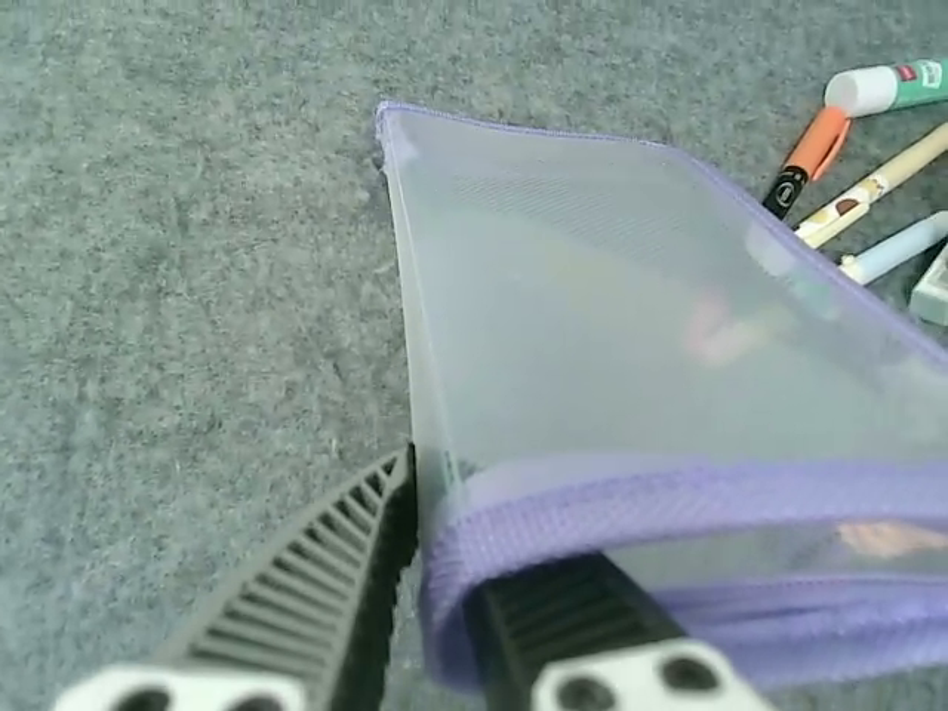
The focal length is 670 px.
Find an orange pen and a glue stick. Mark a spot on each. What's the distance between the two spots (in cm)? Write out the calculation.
Orange pen: pixel (821, 141), depth ≈ 29.1 cm
Glue stick: pixel (874, 89), depth ≈ 29.3 cm
Difference across the image ≈ 3.4 cm
Depth difference = 29.3 - 29.1 = 0.2 cm
Straight-line distance = √(difference across the image² + depth difference²) = √(3.4² + 0.2²) = 3.4 cm
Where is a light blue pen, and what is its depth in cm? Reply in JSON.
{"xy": [864, 267], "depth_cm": 28.0}
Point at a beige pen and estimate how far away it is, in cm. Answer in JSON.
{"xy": [850, 206], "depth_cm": 28.3}
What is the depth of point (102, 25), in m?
0.261
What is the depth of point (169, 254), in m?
0.243
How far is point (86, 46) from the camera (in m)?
0.258
